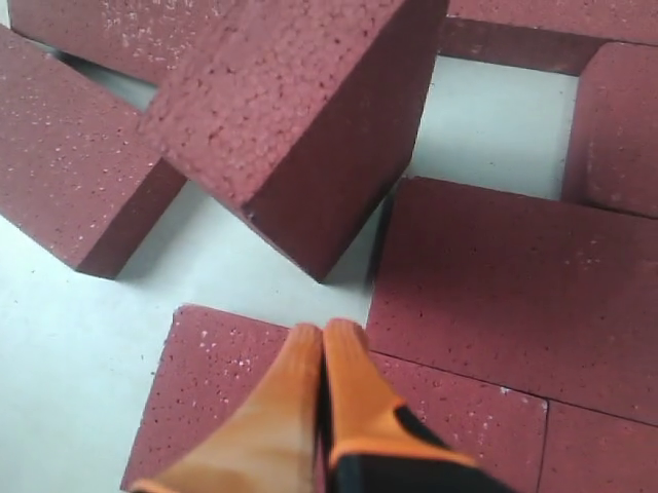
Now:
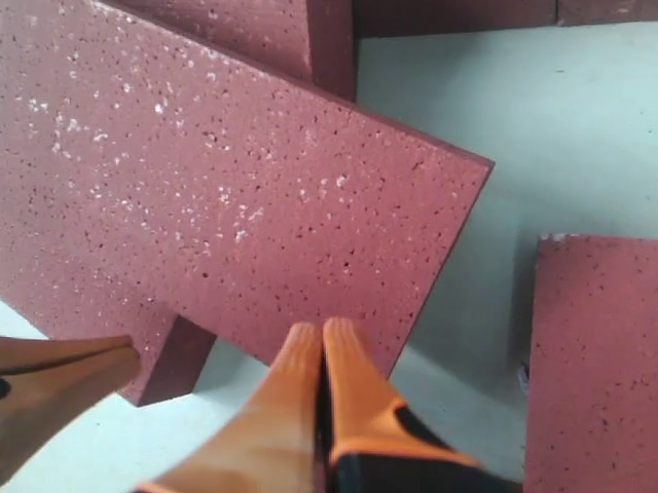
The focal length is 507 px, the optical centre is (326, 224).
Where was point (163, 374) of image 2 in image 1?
[100, 250]
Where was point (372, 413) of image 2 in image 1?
on the gripper
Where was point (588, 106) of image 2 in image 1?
[445, 109]
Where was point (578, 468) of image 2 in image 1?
[402, 319]
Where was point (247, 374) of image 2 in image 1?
[167, 268]
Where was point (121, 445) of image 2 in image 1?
[37, 320]
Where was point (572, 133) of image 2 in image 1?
[432, 125]
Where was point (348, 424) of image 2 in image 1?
on the gripper
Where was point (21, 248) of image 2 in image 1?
out of view
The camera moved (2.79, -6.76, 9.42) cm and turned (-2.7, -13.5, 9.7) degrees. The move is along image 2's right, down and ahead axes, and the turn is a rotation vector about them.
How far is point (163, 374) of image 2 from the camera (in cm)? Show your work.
In image 1: (100, 250)
Lens distortion: small
Corrected for the turn = (100, 250) rotated by (2.7, 13.5, -9.7) degrees = (237, 250)
Shift in y = 250 - 374 = -124 px
Pixels from centre = 250 - 224 = 26 px
Depth = (focal length · move down - pixels from centre · move ahead) / shift = (507 · (-6.76) - 26 · 9.42) / (-124) = (-3427.32 - 244.92) / (-124) = -3672.24 / (-124) = 29.6 cm
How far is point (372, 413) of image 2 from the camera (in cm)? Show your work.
In image 1: it moves with the camera, so can't triangulate
Estimated depth ≈ 8.0 cm
